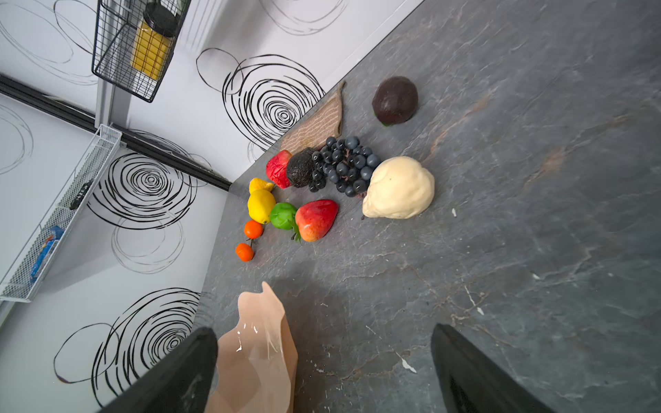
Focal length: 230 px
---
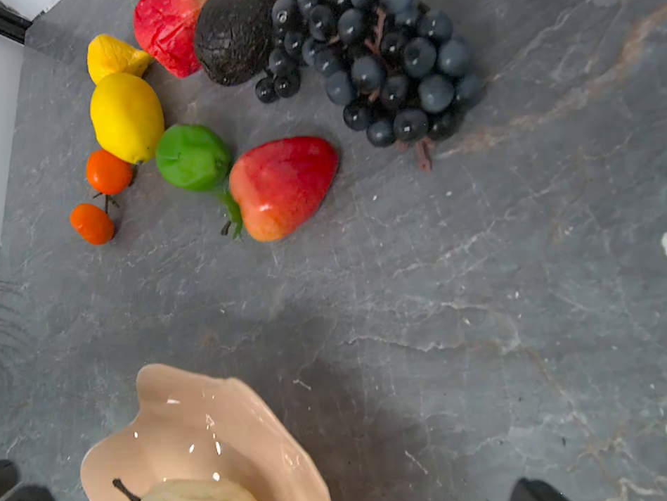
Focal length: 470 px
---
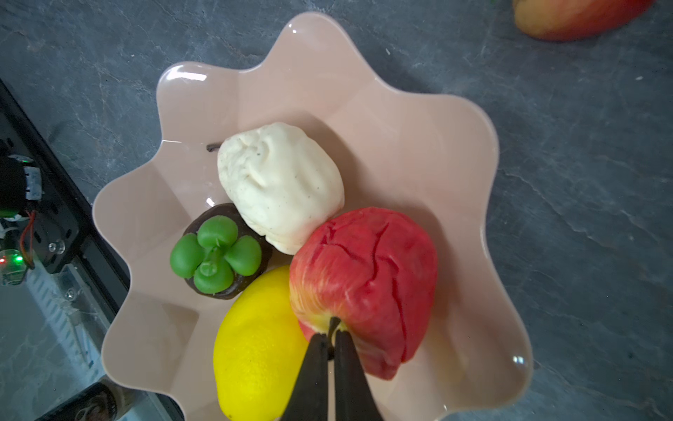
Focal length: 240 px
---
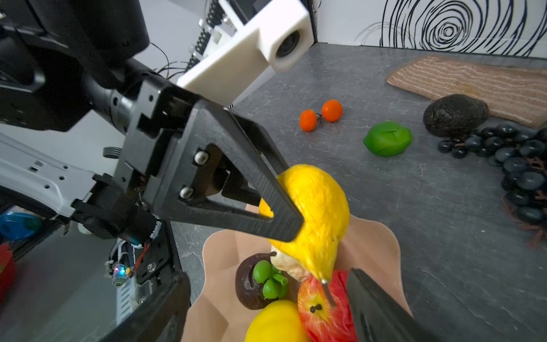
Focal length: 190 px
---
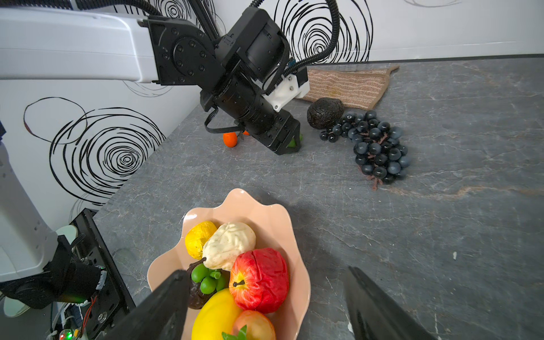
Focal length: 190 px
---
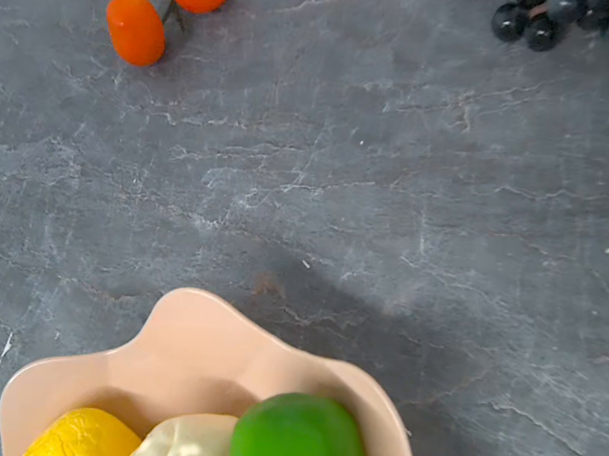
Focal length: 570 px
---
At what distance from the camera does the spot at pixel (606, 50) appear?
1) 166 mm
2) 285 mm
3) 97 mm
2
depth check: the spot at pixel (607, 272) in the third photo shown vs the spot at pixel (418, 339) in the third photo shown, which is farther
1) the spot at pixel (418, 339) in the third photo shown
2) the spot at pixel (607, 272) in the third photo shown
2
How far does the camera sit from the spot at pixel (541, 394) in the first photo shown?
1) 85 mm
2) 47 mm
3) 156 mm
3
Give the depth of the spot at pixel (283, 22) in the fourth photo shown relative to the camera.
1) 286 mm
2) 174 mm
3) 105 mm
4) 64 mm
3
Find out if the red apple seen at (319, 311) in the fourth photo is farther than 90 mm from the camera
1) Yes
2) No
1
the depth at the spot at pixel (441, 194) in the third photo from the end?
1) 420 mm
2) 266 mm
2
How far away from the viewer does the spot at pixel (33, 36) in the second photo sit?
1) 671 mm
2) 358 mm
1
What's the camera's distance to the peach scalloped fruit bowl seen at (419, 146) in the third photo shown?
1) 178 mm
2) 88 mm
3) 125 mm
3
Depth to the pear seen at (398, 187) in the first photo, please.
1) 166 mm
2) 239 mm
2
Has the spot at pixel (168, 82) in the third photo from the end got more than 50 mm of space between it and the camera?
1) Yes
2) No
1
